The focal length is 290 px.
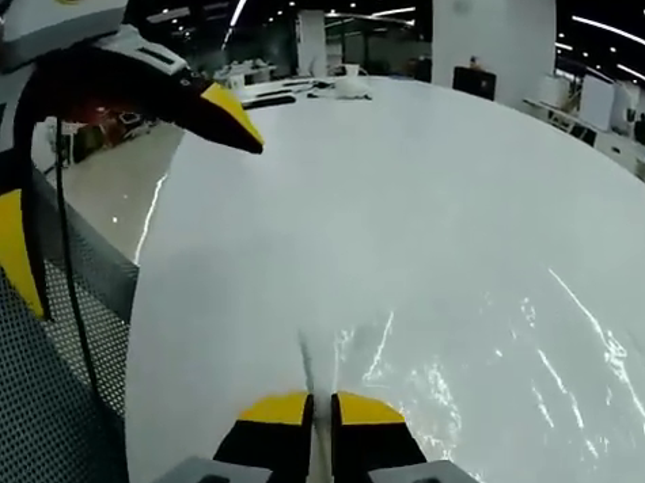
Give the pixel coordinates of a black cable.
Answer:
(74, 300)

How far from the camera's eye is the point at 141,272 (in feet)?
0.657

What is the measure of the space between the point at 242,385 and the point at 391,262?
130mm

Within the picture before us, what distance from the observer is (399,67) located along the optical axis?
422.3cm

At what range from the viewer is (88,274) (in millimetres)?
164

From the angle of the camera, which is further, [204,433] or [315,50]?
[315,50]

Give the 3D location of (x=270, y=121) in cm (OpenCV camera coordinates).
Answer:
(-10.8, -25.4, 56.1)

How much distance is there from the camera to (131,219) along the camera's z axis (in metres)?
1.748

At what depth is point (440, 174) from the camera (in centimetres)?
32.4

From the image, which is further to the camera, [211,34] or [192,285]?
[211,34]

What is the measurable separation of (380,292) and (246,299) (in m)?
0.086

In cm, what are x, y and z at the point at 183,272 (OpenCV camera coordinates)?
(-10.5, 2.3, 19.9)

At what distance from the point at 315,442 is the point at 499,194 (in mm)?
312

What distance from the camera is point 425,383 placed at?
0.414 ft

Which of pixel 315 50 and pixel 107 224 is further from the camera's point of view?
pixel 315 50

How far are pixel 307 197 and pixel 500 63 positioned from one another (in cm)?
256.9

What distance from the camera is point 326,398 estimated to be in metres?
0.124

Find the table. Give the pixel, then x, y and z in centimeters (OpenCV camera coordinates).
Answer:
(427,191), at (11.0, -5.3, 28.7)

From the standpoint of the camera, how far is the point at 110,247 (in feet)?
0.635
